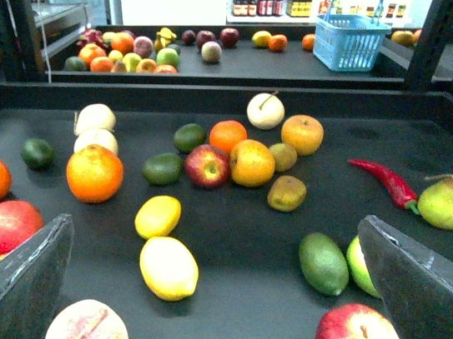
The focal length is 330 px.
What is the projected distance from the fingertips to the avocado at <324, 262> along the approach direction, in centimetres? It's 23.4 centimetres.
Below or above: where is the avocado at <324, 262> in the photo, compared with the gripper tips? In the photo, the avocado at <324, 262> is below the gripper tips.
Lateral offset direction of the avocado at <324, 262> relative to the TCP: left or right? I'm going with right.
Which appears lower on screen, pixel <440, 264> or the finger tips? In the image, pixel <440, 264> appears lower than the finger tips.
